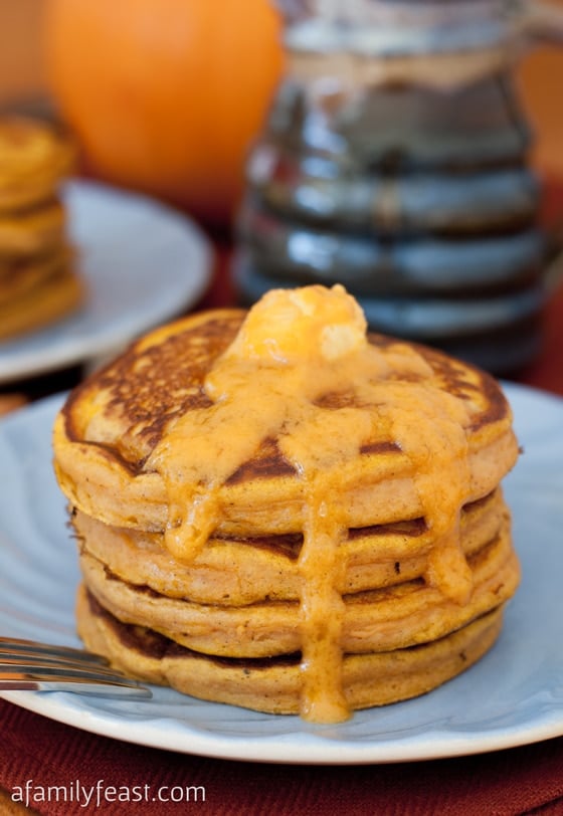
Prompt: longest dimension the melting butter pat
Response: around 29 mm

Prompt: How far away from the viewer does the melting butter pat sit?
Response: around 415 mm

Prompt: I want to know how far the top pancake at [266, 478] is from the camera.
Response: around 386 mm

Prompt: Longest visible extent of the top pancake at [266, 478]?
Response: around 102 mm

